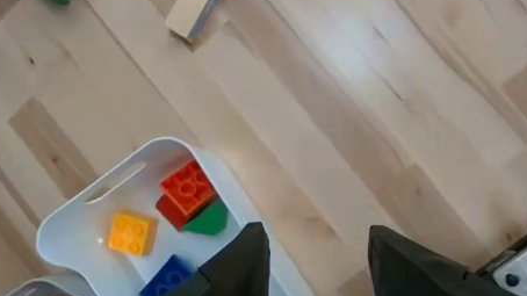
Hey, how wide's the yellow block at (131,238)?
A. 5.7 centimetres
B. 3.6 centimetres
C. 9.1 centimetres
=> B. 3.6 centimetres
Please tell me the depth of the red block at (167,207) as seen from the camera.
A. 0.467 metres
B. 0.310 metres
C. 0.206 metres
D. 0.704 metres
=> B. 0.310 metres
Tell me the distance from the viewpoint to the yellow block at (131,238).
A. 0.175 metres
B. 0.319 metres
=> B. 0.319 metres
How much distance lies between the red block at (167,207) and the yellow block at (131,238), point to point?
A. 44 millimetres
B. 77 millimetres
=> A. 44 millimetres
